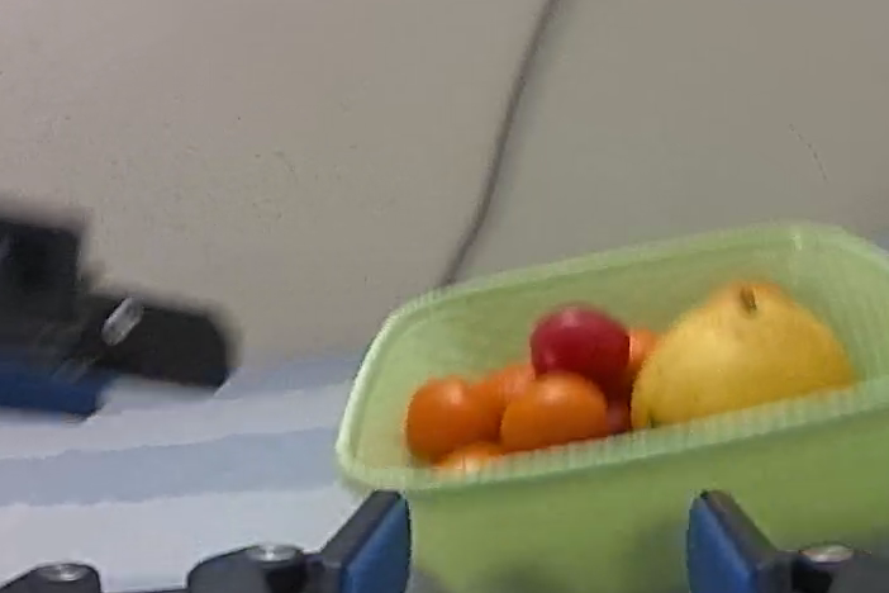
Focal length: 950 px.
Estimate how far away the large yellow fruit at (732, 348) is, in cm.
25.6
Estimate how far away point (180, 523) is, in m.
0.32
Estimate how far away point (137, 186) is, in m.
0.50
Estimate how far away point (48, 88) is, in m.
0.49
